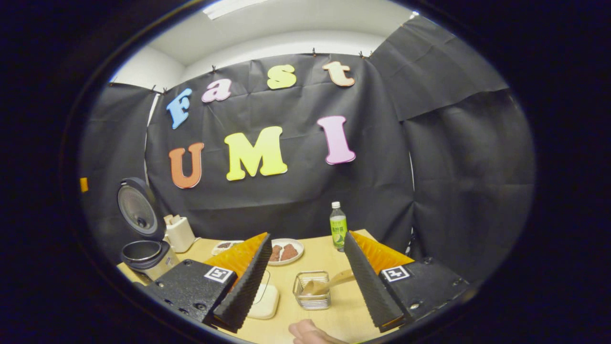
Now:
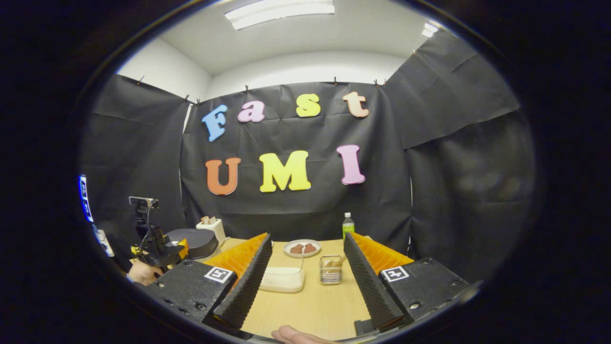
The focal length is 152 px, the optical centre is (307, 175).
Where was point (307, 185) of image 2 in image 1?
[283, 168]
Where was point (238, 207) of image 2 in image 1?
[206, 201]
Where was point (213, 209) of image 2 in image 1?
[180, 205]
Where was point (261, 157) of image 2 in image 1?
[227, 139]
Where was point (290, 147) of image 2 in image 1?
[260, 124]
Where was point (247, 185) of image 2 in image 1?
[212, 174]
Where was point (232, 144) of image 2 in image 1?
[196, 128]
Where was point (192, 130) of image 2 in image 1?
[157, 120]
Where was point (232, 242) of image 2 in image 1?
[205, 243]
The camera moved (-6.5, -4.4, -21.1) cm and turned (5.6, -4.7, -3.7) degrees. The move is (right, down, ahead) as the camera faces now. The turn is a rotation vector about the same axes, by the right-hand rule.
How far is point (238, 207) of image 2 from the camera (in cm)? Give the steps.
Same point in image 1: (206, 201)
Lens distortion: too large to triangulate
Depth by eye ≈ 99.0 cm
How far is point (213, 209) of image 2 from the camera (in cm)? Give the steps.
Same point in image 1: (180, 205)
Lens distortion: too large to triangulate
Depth by eye ≈ 97.7 cm
